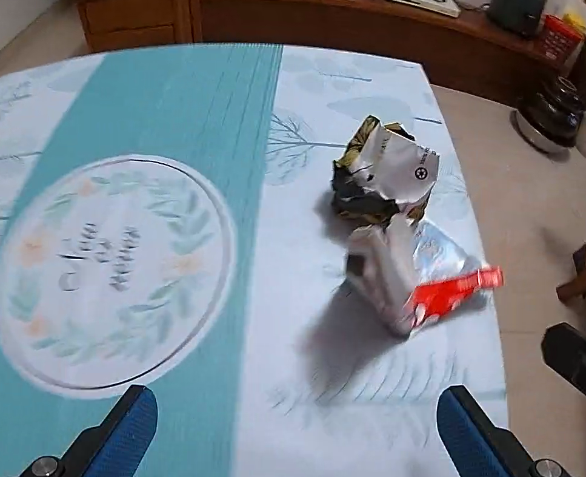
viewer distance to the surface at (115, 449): 77 mm
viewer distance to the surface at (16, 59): 1707 mm
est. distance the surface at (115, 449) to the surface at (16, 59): 2688 mm
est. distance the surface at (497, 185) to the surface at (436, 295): 1248 mm
